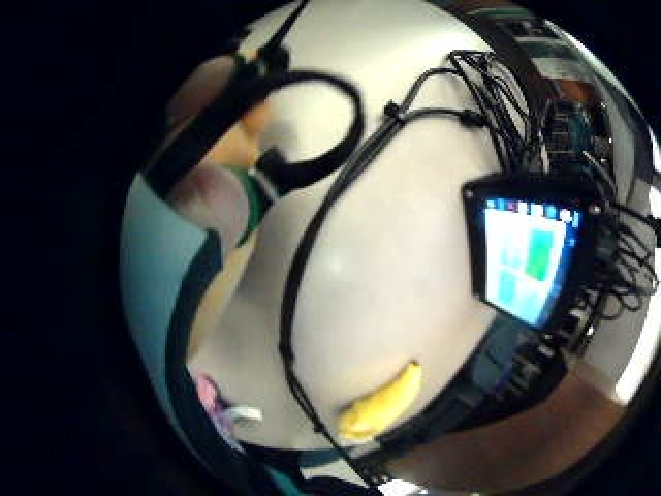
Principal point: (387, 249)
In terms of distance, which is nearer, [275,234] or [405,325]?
[275,234]

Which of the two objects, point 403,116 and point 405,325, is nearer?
point 403,116

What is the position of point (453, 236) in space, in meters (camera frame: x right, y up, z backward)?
(0.058, 0.012, -0.142)

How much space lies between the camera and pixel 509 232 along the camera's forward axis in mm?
105

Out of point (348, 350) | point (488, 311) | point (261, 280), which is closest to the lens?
point (261, 280)

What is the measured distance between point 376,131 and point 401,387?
0.233 metres

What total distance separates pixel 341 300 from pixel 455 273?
0.351ft

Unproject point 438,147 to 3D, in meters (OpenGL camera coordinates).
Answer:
(0.042, 0.083, -0.117)

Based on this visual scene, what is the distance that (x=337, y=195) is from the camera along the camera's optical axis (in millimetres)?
91

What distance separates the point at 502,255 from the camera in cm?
11.8

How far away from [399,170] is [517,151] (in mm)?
145

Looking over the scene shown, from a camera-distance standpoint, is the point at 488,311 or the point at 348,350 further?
the point at 488,311

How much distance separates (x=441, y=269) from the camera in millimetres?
144

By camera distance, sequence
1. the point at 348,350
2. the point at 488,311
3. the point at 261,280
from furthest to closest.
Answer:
1. the point at 488,311
2. the point at 348,350
3. the point at 261,280

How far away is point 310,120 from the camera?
75 millimetres

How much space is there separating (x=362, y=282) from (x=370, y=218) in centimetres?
4.3

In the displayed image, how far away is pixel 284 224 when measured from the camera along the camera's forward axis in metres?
0.085

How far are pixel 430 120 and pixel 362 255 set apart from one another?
12.0 centimetres

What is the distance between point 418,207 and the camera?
0.120 metres

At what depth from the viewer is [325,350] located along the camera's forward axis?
0.112 meters

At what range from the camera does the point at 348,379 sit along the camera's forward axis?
0.127 meters

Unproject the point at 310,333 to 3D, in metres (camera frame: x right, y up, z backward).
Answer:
(-0.055, -0.060, -0.104)

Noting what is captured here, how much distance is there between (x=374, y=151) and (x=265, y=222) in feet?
0.252
